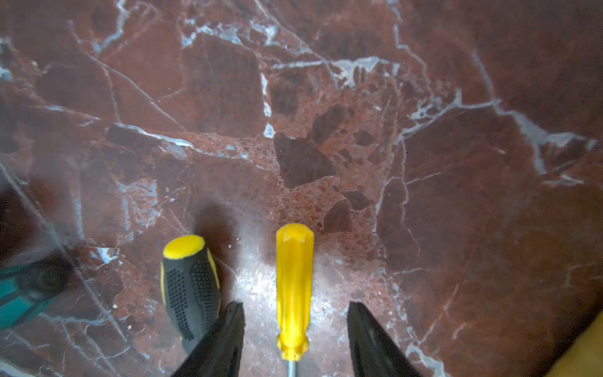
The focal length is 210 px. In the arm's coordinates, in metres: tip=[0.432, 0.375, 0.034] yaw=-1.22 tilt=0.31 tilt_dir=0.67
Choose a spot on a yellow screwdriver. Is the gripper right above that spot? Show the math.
Yellow screwdriver: at (294, 287)
Going straight down, the gripper lands at: (297, 302)
Offset right in the picture: about -0.001 m
Offset up in the picture: about 0.008 m
Picture right, in the arm's axes = (cos(yaw), sin(yaw)) = (cos(-1.22), sin(-1.22)) = (0.344, -0.939)
Picture up, in the arm's axes = (-sin(yaw), cos(yaw)) = (0.939, 0.344)
Move = offset right * picture right + offset up * picture up = -0.001 * (0.344, -0.939) + 0.008 * (0.939, 0.344) = (0.007, 0.004) m
Target = tip + move = (0.432, 0.375) + (0.007, 0.004) = (0.439, 0.379) m
Distance to move = sqrt(0.007^2 + 0.004^2) = 0.008 m
Lined up (within 0.02 m)? 0.008 < 0.02, so yes
